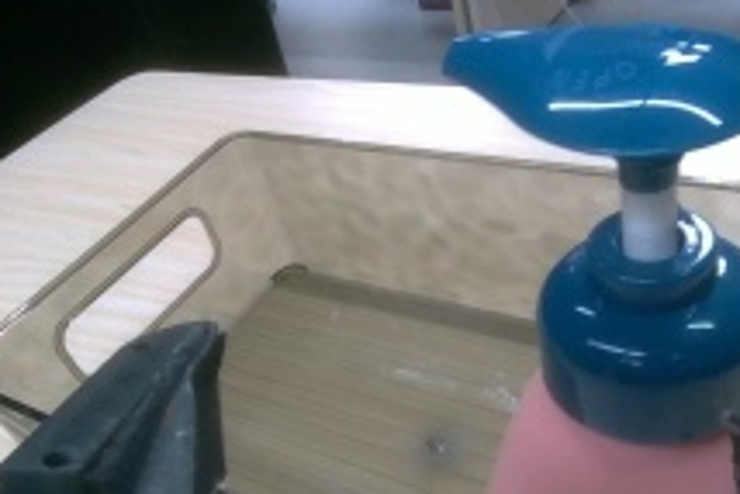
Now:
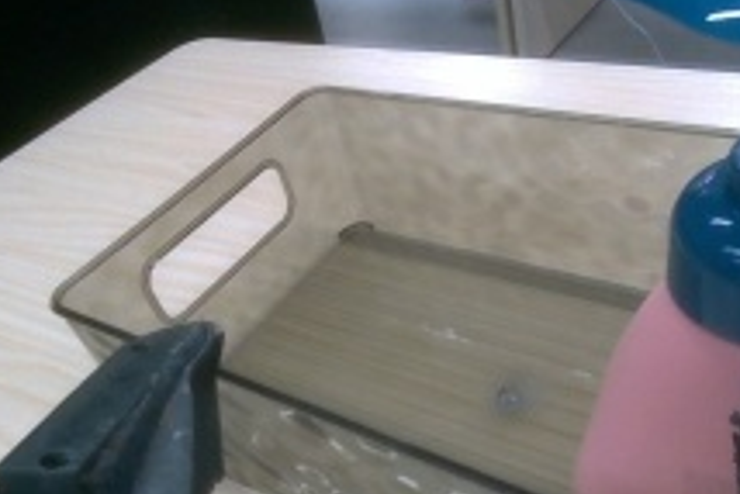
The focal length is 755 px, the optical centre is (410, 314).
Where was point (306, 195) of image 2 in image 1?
[233, 239]
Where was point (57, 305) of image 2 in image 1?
out of view
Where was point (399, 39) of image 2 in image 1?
[362, 56]
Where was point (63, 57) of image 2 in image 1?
[16, 86]
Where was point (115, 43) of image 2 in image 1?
[70, 70]
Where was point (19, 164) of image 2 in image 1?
out of view
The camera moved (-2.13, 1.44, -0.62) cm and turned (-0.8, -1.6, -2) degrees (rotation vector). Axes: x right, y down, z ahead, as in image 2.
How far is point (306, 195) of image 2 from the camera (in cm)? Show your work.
Match in image 1: (233, 239)
Lens distortion: small
Corrected for the turn = (233, 239) rotated by (0.8, 1.6, 2) degrees = (258, 223)
Shift in x = 258 − 306 = -48 px
Pixels from centre = 258 − 410 = -152 px
Depth = (focal length × move right − pixels from centre × move ahead) ÷ shift = (755 × (-2.13) − (-152) × (-0.62)) ÷ (-48) = (-1608.15 − 94.24) ÷ (-48) = -1702.39 ÷ (-48) = 35.5 cm
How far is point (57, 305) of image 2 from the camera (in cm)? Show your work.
Match in image 1: out of view, so can't triangulate
Depth ≈ 25.1 cm
